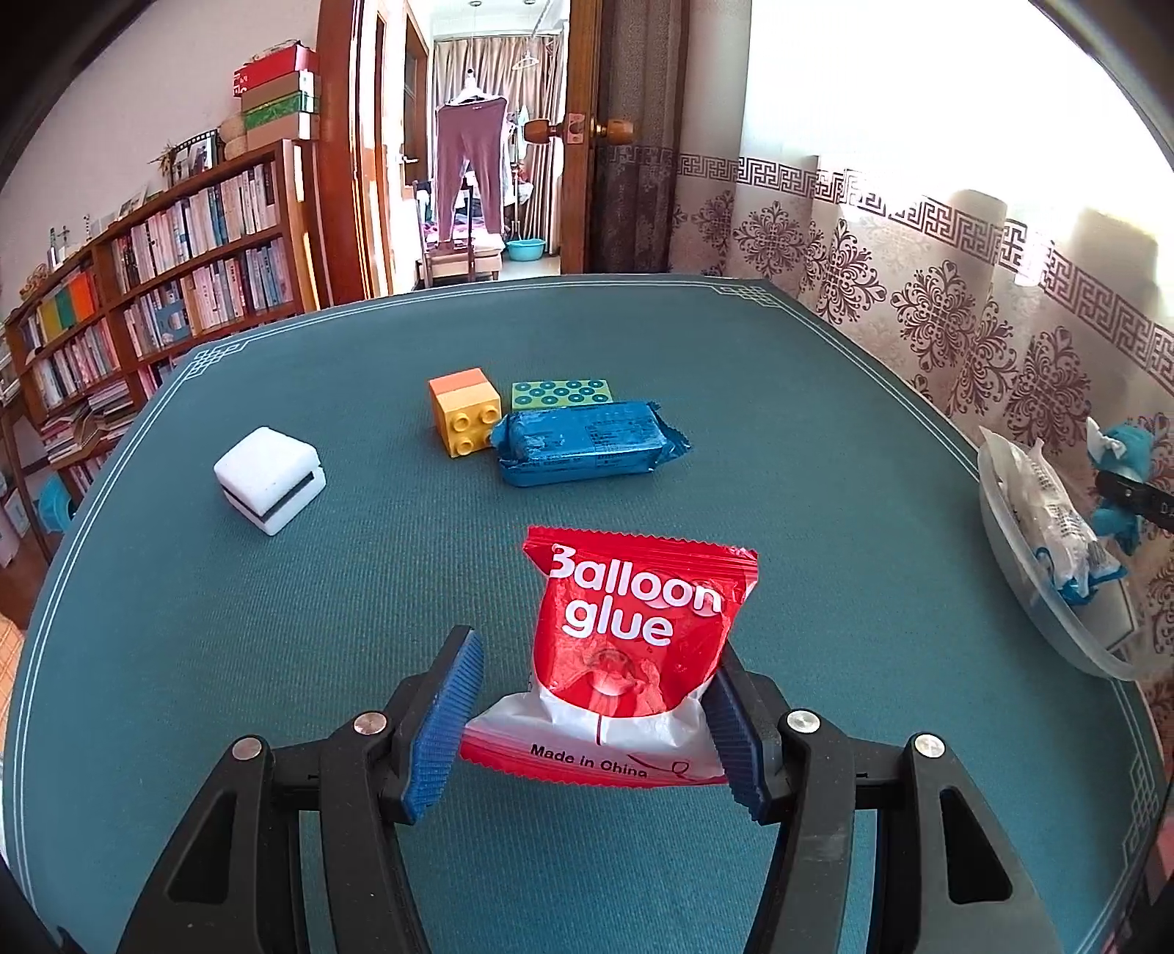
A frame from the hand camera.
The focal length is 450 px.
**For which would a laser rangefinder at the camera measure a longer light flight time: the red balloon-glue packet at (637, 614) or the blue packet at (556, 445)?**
The blue packet.

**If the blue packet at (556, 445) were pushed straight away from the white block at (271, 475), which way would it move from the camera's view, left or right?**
Right.

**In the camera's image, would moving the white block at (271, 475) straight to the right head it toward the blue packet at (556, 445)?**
Yes.

